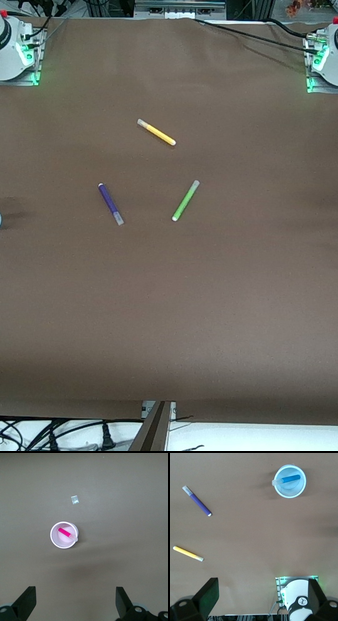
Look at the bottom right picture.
Prompt: What's the approach-axis offset to the blue cup near (294, 492) from the fingertips?
(A) 0.929 m (B) 0.551 m (C) 0.327 m (D) 1.566 m
Response: (C) 0.327 m

Prompt: The blue cup near (294, 492) on the left side of the tool?
(A) Yes (B) No
Response: (B) No

